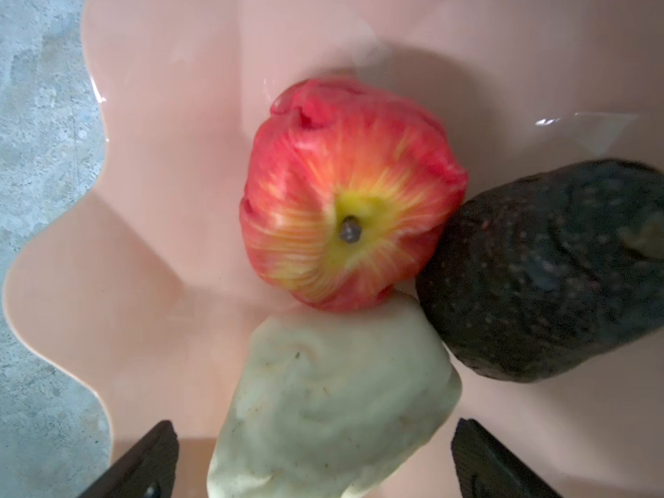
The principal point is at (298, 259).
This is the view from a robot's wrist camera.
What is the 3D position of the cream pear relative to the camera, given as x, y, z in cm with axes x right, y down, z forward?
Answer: (0.4, 4.0, 8.4)
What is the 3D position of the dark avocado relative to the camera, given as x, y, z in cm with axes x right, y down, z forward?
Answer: (5.6, 0.2, 6.9)
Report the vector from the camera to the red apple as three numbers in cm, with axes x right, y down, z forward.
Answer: (0.9, -1.3, 7.9)
